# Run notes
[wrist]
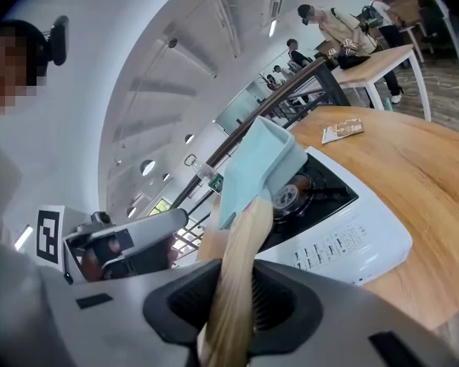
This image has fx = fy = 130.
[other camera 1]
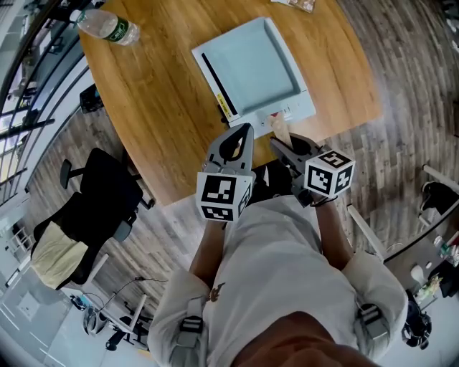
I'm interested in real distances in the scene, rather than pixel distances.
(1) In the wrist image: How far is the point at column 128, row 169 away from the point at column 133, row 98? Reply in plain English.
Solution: Best guess: 2.54m.
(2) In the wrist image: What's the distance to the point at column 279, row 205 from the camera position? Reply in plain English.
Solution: About 0.26m from the camera.
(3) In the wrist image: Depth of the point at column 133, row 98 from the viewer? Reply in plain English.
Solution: About 2.44m from the camera.
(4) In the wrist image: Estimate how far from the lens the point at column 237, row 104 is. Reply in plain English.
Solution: That's 5.55m.
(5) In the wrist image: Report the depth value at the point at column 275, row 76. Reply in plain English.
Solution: Close to 3.56m.
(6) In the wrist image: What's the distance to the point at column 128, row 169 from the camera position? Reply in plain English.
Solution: The camera is 4.01m from the point at column 128, row 169.
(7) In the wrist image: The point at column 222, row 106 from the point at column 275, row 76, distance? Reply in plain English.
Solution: approx 2.52m
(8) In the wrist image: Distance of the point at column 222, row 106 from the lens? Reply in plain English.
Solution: 5.24m.
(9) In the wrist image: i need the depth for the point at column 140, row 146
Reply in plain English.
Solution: The point at column 140, row 146 sits about 3.97m away.
